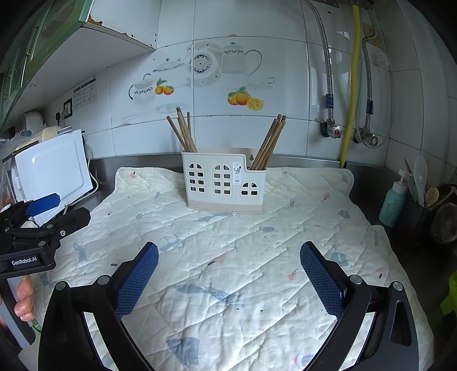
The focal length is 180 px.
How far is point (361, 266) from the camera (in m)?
0.228
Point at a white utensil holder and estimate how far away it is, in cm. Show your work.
Position in the image: (218, 178)
Opposite edges: (184, 180), (265, 180)
Apparent span = 265 - 184 = 81 px
Physical span ≈ 18.7 cm
Depth = focal length · physical span / apparent span = 180 · 18.7 / 81 = 41.6 cm
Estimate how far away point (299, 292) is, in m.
0.212
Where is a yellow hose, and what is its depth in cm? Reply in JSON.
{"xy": [343, 155], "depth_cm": 43.8}
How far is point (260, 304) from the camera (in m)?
0.202
